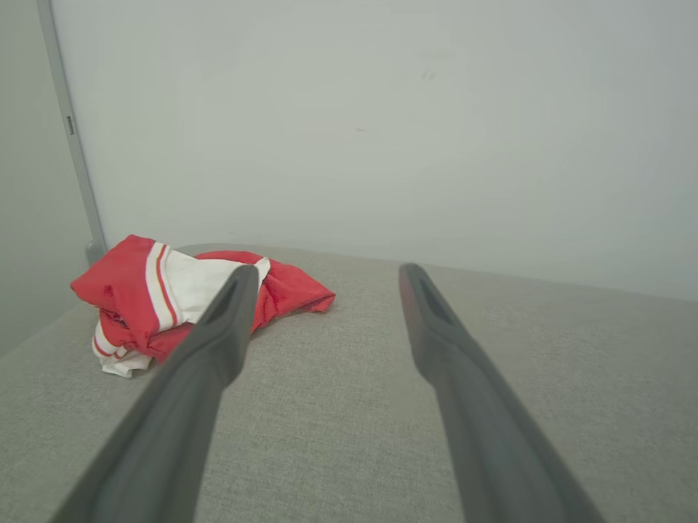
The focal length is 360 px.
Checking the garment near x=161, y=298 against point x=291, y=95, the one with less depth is the garment near x=161, y=298.
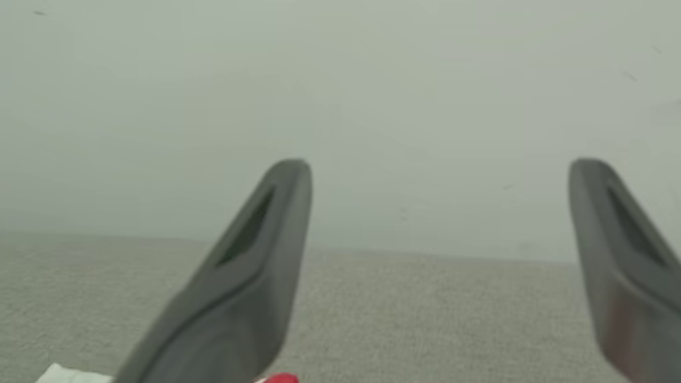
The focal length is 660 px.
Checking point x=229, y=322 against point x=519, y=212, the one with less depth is point x=229, y=322.
